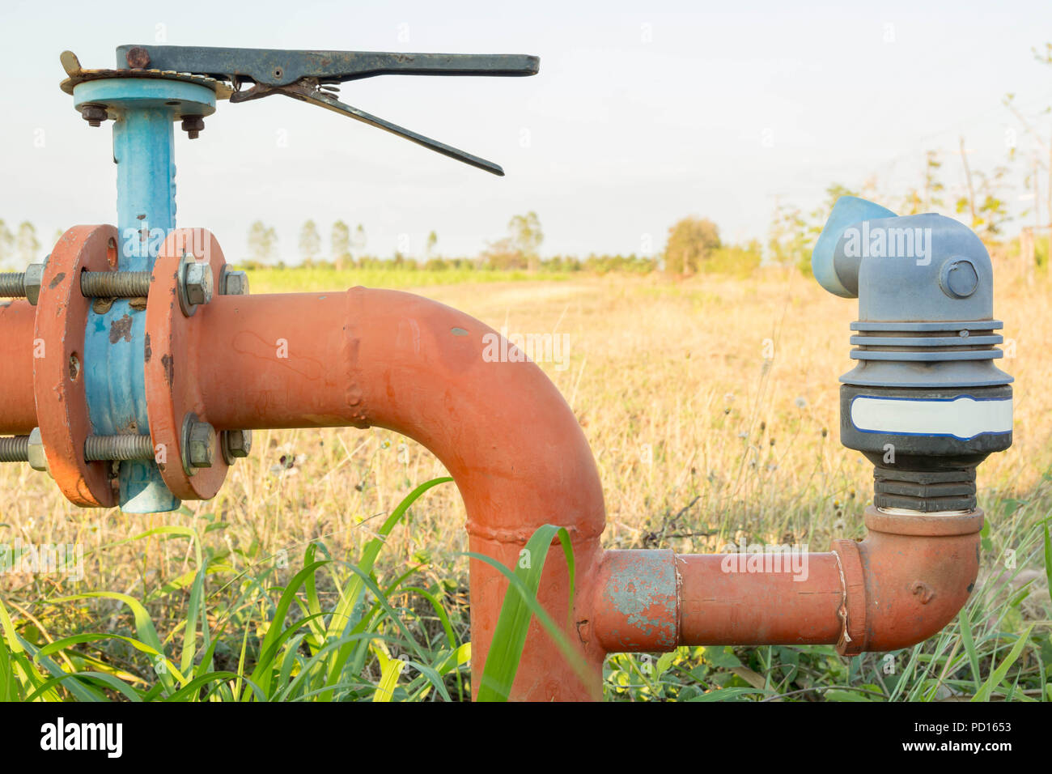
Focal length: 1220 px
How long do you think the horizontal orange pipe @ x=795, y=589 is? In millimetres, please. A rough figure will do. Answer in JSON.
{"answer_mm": 265}
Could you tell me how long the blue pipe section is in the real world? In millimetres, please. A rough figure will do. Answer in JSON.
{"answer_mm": 290}
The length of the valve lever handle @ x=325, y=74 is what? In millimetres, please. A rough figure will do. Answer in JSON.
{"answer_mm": 287}
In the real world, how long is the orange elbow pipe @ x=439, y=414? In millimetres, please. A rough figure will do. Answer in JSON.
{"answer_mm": 341}
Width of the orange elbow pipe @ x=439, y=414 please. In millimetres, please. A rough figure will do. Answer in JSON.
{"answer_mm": 85}
